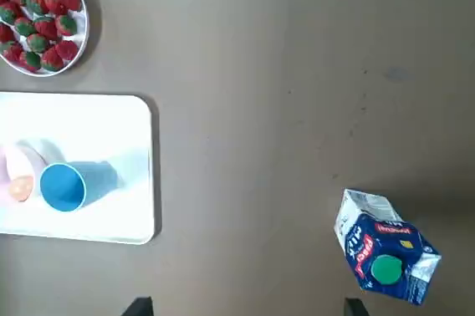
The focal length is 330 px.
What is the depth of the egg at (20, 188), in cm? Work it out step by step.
Real size ≈ 4.6 cm
Endpoints: (20, 176), (20, 201)
Size in the image = 201 - 176 = 25 px
Distance = focal length · real size / size in the image = 330 · 4.6 / 25 = 60.7 cm
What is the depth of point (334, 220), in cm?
55.7
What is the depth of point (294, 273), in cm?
58.4
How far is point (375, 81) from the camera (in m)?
0.508
